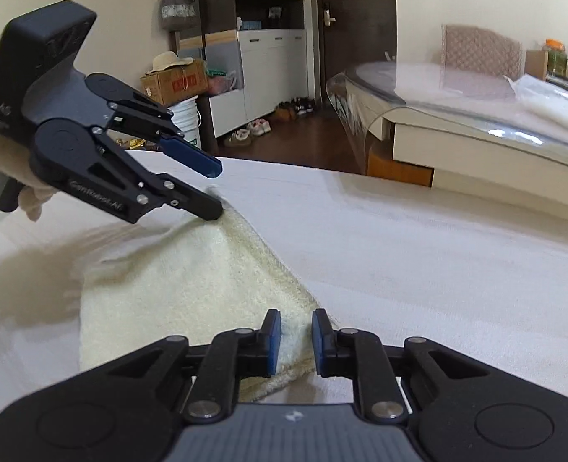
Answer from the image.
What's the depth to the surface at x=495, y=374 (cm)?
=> 5.7
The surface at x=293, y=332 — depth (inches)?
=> 6.0
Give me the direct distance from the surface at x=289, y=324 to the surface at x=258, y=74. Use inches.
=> 102.5
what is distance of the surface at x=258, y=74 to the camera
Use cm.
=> 236.7
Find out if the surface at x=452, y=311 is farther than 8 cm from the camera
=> Yes.
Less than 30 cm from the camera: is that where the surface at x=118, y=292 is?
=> Yes.
